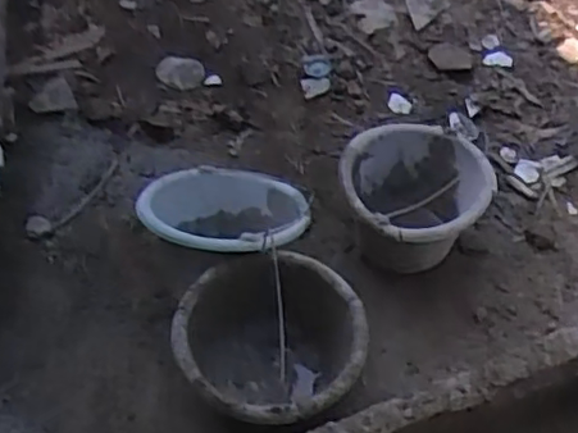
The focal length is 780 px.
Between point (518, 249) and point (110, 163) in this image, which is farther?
point (110, 163)

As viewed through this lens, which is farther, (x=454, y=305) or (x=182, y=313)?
(x=454, y=305)

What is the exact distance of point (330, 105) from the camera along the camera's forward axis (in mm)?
1589

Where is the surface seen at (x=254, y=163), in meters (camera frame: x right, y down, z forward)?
(-0.067, -0.102, 1.508)

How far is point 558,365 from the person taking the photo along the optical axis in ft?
3.391

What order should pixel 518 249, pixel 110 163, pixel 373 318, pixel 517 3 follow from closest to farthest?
pixel 373 318 < pixel 518 249 < pixel 110 163 < pixel 517 3

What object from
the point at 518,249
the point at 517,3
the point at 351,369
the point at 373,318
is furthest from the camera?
the point at 517,3

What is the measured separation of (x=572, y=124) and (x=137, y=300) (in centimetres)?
88.8

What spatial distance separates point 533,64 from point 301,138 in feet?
1.724

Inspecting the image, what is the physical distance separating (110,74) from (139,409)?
766 millimetres

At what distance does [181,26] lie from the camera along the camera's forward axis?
1.724 meters

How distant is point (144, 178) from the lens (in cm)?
147.9

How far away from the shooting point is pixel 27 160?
5.013 feet

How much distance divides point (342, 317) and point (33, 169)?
0.707 metres

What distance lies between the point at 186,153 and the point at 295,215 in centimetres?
37.6

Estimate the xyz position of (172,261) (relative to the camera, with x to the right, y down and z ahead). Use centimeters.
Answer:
(-20.1, 7.8, 135.0)

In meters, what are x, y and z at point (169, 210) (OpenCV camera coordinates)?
(-0.197, -0.010, 1.294)

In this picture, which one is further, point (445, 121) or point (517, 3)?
point (517, 3)

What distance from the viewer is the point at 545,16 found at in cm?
172.6

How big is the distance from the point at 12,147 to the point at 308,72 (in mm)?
616

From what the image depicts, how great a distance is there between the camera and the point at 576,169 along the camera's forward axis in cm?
144.5

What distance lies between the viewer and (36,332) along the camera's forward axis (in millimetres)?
1238

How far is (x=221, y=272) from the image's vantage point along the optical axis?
1132 millimetres
